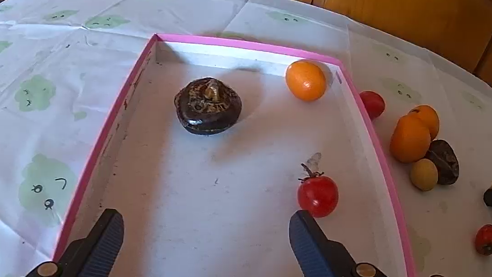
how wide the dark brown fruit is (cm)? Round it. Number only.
5
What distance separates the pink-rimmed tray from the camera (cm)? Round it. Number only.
16
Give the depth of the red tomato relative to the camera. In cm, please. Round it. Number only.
15
